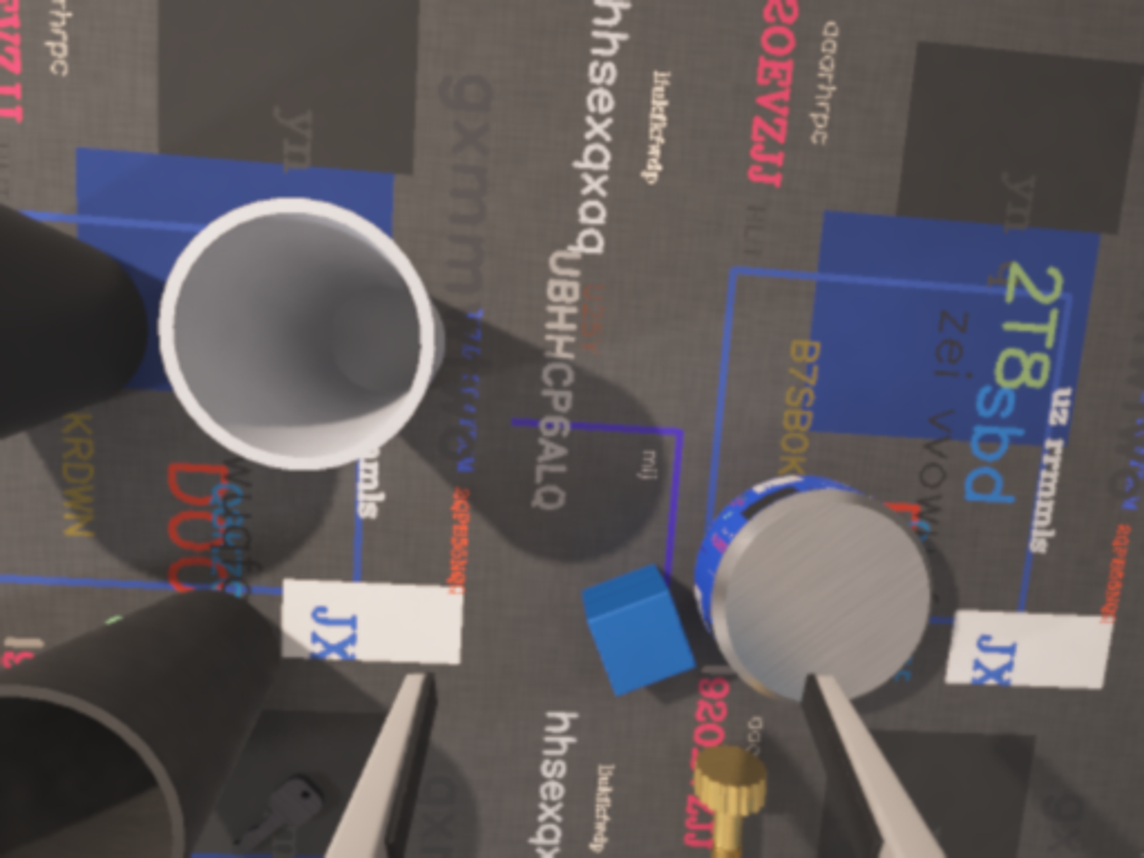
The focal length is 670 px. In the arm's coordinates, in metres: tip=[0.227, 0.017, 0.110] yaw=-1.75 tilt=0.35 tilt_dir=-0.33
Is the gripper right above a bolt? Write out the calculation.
Bolt: at (729, 792)
Where the gripper would land: (576, 517)
Offset right in the image: about 0.058 m
Offset up in the image: about -0.103 m
Image right, in the arm's axes = (cos(yaw), sin(yaw)) = (cos(-1.75), sin(-1.75)) = (-0.178, -0.984)
Image up, in the arm's axes = (-sin(yaw), cos(yaw)) = (0.984, -0.178)
Move = offset right * image right + offset up * image up = 0.058 * (-0.178, -0.984) + (-0.103) * (0.984, -0.178) = (-0.112, -0.039) m
Goal = tip + move = (0.227, 0.017) + (-0.112, -0.039) = (0.115, -0.022) m
Length of the move = sqrt((-0.112)^2 + (-0.039)^2) = 0.119 m
Lined up (within 0.02 m)? 0.119 >= 0.02, so no
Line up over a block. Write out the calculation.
Block: at (637, 628)
Where the gripper would land: (576, 517)
Offset right in the image: about 0.020 m
Offset up in the image: about -0.034 m
Image right, in the arm's axes = (cos(yaw), sin(yaw)) = (cos(-1.75), sin(-1.75)) = (-0.178, -0.984)
Image up, in the arm's axes = (-sin(yaw), cos(yaw)) = (0.984, -0.178)
Move = offset right * image right + offset up * image up = 0.020 * (-0.178, -0.984) + (-0.034) * (0.984, -0.178) = (-0.037, -0.014) m
Goal = tip + move = (0.227, 0.017) + (-0.037, -0.014) = (0.190, 0.003) m
Length of the move = sqrt((-0.037)^2 + (-0.014)^2) = 0.040 m
Lined up already (within 0.02 m)? 0.040 >= 0.02, so no
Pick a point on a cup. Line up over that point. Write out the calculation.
Cup: at (298, 334)
Where the gripper would land: (576, 517)
Offset right in the image: about -0.099 m
Offset up in the image: about 0.073 m
Image right, in the arm's axes = (cos(yaw), sin(yaw)) = (cos(-1.75), sin(-1.75)) = (-0.178, -0.984)
Image up, in the arm's axes = (-sin(yaw), cos(yaw)) = (0.984, -0.178)
Move = offset right * image right + offset up * image up = -0.099 * (-0.178, -0.984) + 0.073 * (0.984, -0.178) = (0.089, 0.084) m
Goal = tip + move = (0.227, 0.017) + (0.089, 0.084) = (0.316, 0.101) m
Length of the move = sqrt(0.089^2 + 0.084^2) = 0.122 m
Lined up already (within 0.02 m)? 0.122 >= 0.02, so no
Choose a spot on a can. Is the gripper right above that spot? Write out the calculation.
Can: at (814, 586)
Where the gripper would land: (576, 517)
Offset right in the image: about 0.084 m
Offset up in the image: about -0.017 m
Image right, in the arm's axes = (cos(yaw), sin(yaw)) = (cos(-1.75), sin(-1.75)) = (-0.178, -0.984)
Image up, in the arm's axes = (-sin(yaw), cos(yaw)) = (0.984, -0.178)
Move = offset right * image right + offset up * image up = 0.084 * (-0.178, -0.984) + (-0.017) * (0.984, -0.178) = (-0.032, -0.080) m
Goal = tip + move = (0.227, 0.017) + (-0.032, -0.080) = (0.195, -0.063) m
Length of the move = sqrt((-0.032)^2 + (-0.080)^2) = 0.086 m
Lined up (within 0.02 m)? 0.086 >= 0.02, so no
